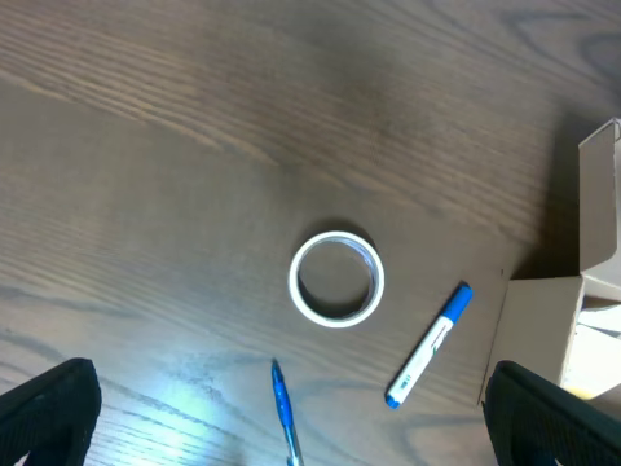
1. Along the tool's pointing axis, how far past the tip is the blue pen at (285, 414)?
Close to 208 mm.
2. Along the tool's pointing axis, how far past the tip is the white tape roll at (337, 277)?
Close to 289 mm.
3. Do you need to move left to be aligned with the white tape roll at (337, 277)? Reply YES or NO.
NO
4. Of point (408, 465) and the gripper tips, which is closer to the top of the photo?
The gripper tips are closer to the top edge than point (408, 465).
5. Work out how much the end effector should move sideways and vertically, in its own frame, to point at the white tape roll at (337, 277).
Move the gripper 48 mm right and 153 mm down.
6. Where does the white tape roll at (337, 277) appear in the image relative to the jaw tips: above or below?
The white tape roll at (337, 277) appears above the jaw tips in the image.
